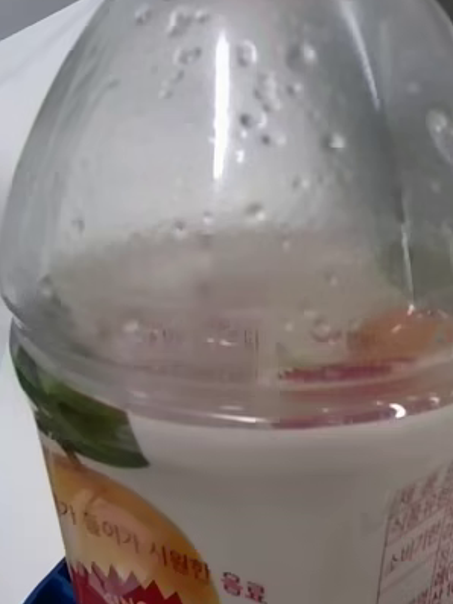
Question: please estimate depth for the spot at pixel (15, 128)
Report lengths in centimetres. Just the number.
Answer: 70.4

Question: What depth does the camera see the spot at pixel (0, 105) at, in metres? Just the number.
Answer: 0.741

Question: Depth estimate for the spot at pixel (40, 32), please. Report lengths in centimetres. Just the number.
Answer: 83.8

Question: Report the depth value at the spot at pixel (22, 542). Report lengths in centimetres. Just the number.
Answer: 39.8

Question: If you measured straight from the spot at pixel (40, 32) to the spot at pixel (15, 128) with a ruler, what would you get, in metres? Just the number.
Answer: 0.211

